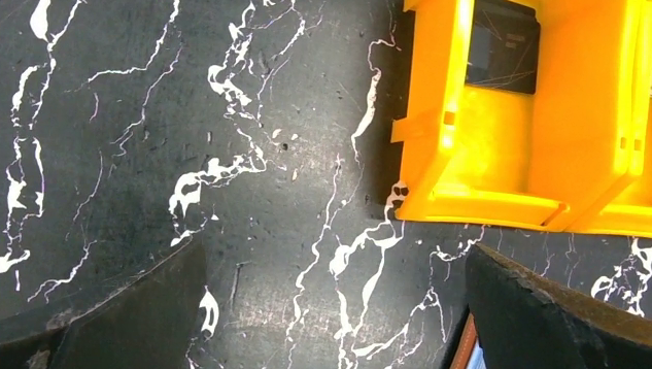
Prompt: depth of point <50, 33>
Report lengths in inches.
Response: 10.1 in

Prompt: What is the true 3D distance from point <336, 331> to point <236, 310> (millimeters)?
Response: 67 mm

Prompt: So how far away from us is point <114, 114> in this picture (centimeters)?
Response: 26.4 cm

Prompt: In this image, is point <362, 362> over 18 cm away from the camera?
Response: yes

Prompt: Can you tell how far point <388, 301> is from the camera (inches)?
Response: 11.9 in

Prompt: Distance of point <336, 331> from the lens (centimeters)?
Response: 29.4 cm

